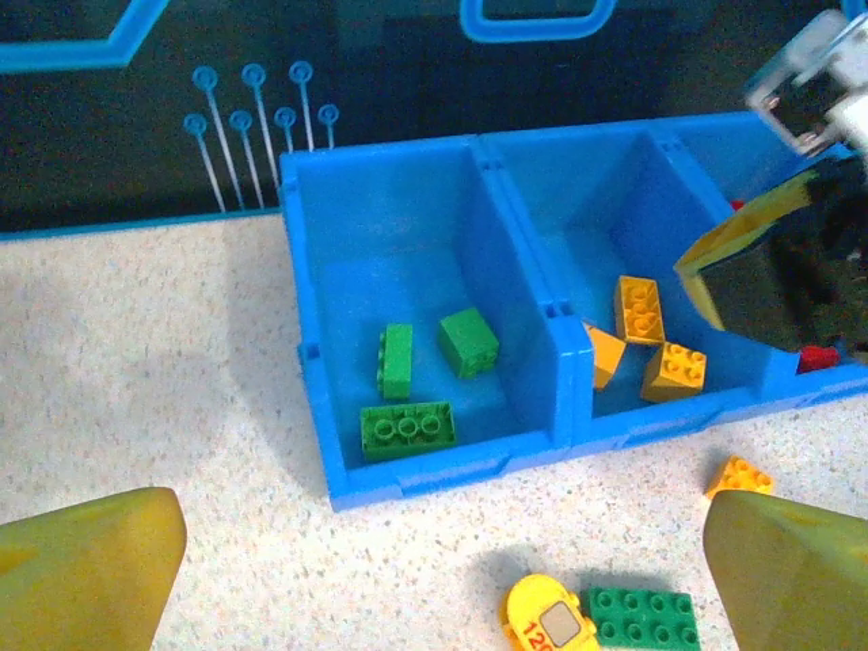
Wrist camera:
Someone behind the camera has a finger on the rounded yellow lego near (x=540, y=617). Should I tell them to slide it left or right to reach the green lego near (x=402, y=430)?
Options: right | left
left
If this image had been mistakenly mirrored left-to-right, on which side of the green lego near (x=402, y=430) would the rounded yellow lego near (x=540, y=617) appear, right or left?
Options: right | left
left
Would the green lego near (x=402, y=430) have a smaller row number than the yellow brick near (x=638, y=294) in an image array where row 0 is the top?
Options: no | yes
no
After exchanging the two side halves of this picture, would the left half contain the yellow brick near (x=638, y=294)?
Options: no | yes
yes
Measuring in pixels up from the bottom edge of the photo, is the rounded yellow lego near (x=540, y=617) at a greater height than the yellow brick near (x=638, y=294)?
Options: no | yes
no
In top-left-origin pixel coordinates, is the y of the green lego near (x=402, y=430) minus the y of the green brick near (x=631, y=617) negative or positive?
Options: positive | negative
negative
